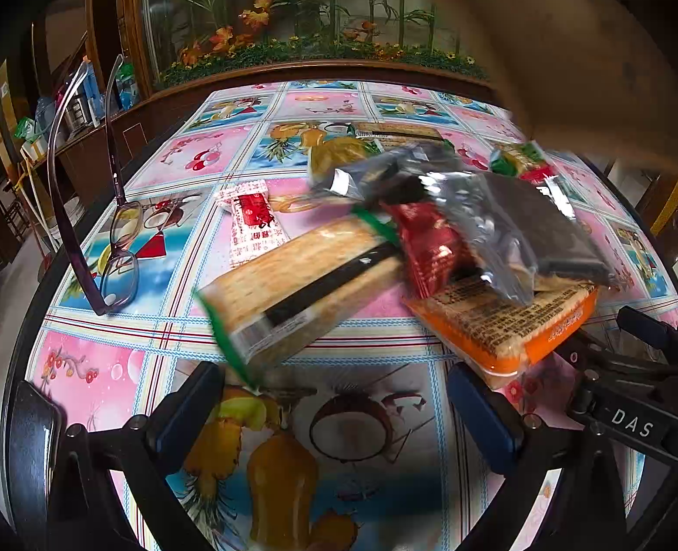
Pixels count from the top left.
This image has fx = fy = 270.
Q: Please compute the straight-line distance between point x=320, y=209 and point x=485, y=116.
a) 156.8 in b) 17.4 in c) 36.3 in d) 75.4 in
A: b
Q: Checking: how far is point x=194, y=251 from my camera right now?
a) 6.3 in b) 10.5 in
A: a
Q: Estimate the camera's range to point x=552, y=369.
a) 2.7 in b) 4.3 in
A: b
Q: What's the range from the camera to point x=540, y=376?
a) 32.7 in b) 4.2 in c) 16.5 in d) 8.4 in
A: b
